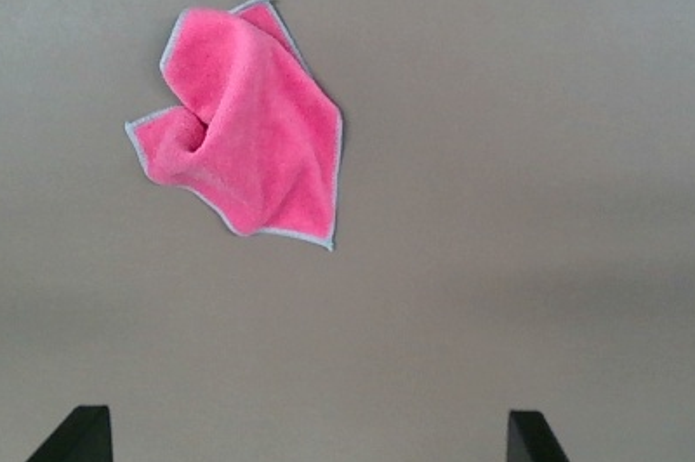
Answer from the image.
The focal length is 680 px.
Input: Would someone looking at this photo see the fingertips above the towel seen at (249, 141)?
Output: No.
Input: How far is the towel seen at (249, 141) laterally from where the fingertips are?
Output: Left: 0.075 m.
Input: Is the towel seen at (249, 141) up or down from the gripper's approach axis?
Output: Up.
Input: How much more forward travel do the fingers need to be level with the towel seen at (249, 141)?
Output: 0.388 m.
